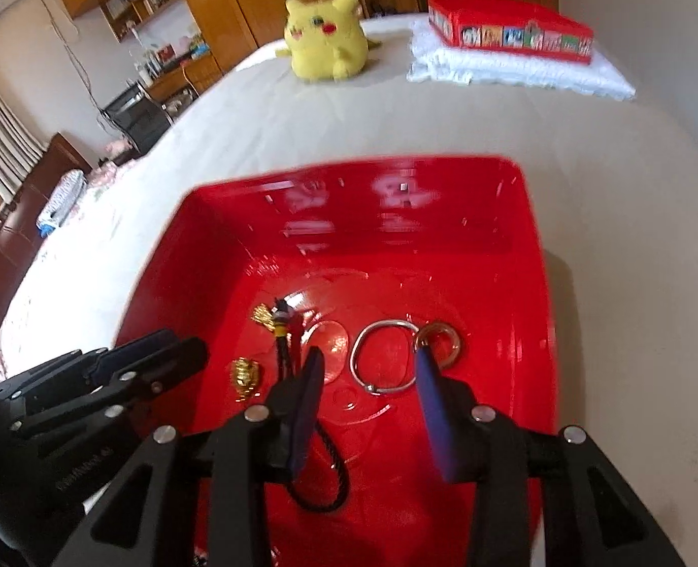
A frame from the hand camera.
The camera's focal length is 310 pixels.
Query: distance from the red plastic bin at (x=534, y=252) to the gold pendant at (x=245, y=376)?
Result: 188 mm
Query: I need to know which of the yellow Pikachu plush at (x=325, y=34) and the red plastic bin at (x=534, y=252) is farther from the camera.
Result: The yellow Pikachu plush
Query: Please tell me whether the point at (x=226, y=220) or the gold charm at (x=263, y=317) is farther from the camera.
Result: The point at (x=226, y=220)
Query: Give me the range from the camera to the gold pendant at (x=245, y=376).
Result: 197 mm
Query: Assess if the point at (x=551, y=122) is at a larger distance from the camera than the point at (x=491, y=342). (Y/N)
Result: Y
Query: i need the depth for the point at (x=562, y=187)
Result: 208 mm
